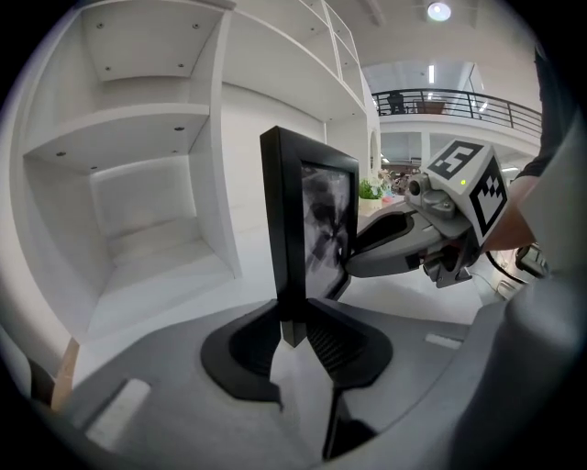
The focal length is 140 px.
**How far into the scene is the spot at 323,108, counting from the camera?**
51.4 cm

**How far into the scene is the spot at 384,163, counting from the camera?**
382.7 cm

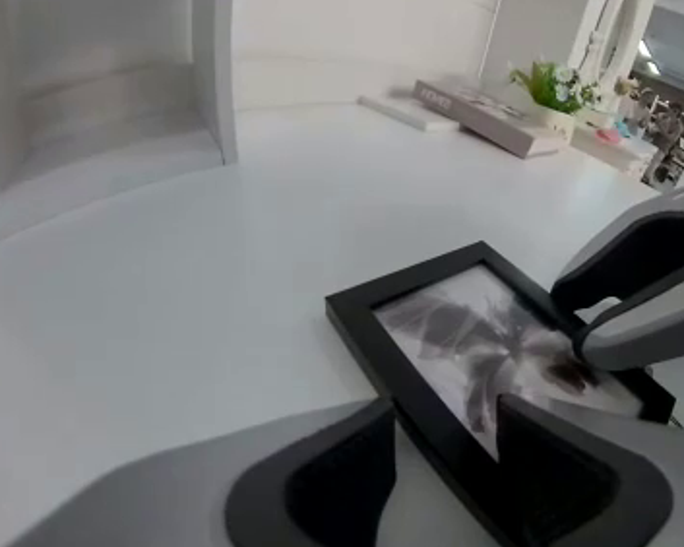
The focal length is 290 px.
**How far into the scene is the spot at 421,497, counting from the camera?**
9.4 cm

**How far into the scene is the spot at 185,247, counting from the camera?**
20.2 cm

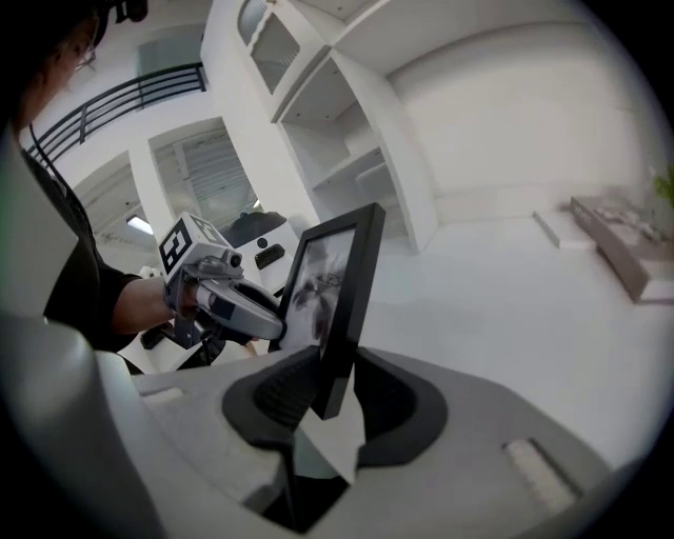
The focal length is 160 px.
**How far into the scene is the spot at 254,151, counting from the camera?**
98.8 cm

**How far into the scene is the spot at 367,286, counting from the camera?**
10.8 cm

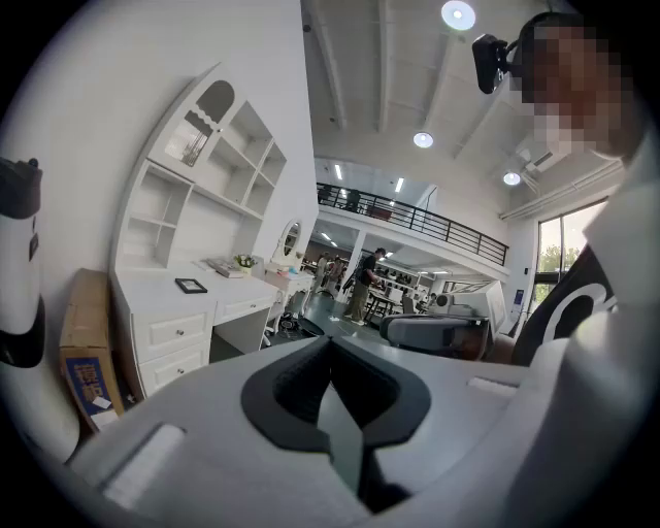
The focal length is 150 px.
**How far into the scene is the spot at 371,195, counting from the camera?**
506.0 cm

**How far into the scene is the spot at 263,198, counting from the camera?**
132.0 cm

